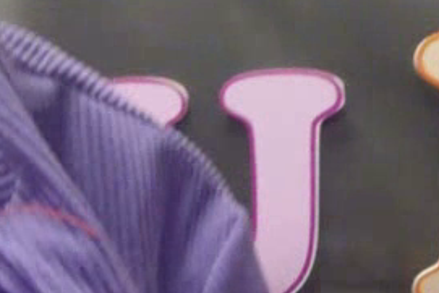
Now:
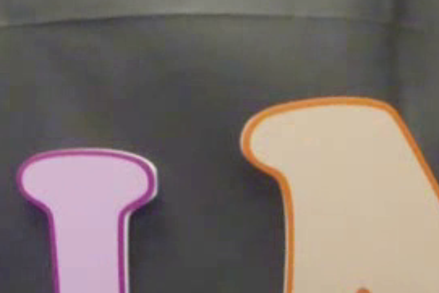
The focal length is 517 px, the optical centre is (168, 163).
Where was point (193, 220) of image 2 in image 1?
[374, 127]
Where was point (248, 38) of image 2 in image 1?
out of view
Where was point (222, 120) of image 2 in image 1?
[394, 45]
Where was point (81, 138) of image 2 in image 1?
[275, 61]
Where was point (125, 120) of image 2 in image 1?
[311, 46]
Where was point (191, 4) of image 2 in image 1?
out of view
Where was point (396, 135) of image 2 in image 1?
out of view
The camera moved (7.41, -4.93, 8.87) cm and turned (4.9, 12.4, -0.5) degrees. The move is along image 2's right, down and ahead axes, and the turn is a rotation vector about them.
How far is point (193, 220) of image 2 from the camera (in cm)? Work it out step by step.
In image 1: (374, 127)
Lens distortion: too large to triangulate
Estimated depth ≈ 42.0 cm
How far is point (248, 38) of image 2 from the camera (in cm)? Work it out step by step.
In image 1: out of view, so can't triangulate
Estimated depth ≈ 42.1 cm
